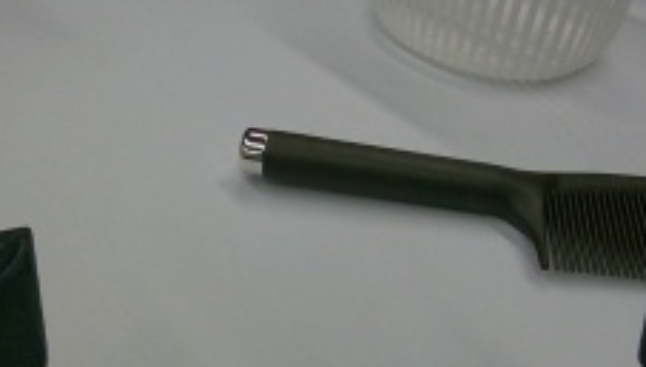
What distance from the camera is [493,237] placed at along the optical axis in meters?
0.234

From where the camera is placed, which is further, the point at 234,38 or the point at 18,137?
the point at 234,38

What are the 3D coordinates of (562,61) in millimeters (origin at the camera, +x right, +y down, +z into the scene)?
(111, -57, 298)

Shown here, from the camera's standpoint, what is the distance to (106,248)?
222 mm

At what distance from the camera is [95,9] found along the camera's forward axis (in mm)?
354

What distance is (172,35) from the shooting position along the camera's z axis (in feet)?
1.101

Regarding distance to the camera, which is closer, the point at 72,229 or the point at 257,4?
the point at 72,229

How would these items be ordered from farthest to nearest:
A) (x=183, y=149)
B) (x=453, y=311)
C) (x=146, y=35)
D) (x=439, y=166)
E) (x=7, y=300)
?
1. (x=146, y=35)
2. (x=183, y=149)
3. (x=439, y=166)
4. (x=453, y=311)
5. (x=7, y=300)

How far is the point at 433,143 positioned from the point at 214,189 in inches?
3.84

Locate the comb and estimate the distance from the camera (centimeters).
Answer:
(525, 200), 23.2 centimeters

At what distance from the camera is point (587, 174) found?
244mm

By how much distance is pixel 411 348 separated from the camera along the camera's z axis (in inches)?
7.75

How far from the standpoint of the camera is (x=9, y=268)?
0.240 feet

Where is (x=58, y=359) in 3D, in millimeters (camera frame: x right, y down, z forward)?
(-83, 55, 186)

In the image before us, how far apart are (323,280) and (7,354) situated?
5.84 inches

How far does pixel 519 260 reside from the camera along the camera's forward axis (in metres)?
0.226

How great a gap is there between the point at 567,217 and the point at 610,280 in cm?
2.6
